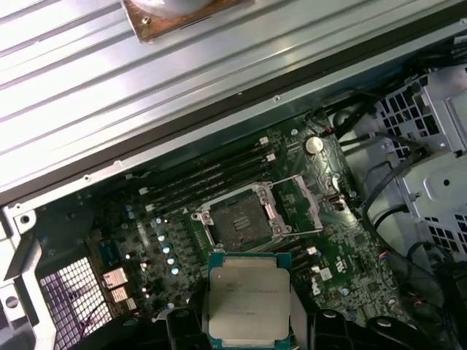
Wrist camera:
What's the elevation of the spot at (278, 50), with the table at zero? about 0 millimetres
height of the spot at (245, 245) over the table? about 18 millimetres
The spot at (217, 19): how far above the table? about 0 millimetres
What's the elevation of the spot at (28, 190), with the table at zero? about 171 millimetres
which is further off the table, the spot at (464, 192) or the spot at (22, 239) the spot at (22, 239)
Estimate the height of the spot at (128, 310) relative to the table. about 37 millimetres
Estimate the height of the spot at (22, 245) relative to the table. about 162 millimetres
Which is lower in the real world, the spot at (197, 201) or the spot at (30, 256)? the spot at (197, 201)
